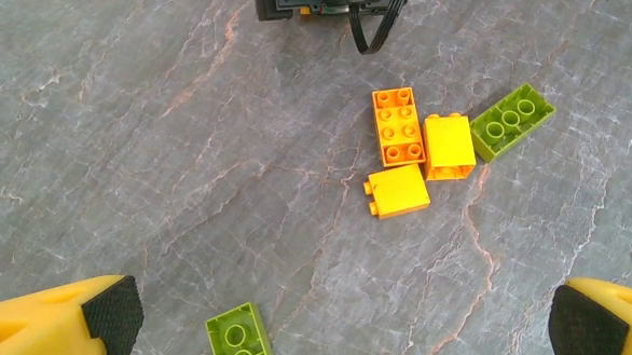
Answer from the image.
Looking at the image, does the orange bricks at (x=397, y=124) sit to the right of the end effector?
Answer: yes
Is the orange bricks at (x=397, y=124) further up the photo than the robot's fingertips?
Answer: yes
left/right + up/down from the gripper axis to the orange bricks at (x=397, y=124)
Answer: right by 0.040 m, down by 0.061 m
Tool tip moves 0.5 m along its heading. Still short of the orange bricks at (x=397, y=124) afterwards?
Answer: no
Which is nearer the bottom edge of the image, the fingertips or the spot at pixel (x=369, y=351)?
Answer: the spot at pixel (x=369, y=351)
